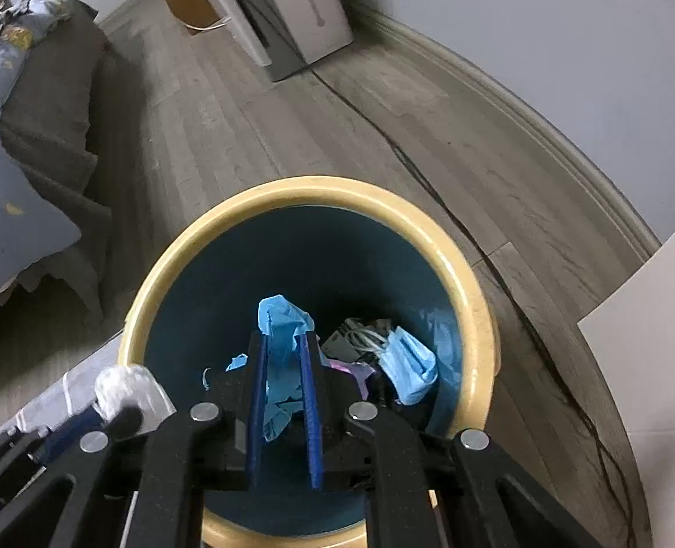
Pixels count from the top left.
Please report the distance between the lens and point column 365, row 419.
~7.8 cm
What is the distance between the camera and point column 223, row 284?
~29.8 cm
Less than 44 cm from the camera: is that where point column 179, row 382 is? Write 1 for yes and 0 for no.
1
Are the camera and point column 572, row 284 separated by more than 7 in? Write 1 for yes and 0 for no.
1
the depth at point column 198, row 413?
~7.5 cm
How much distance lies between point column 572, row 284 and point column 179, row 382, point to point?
~48.3 cm
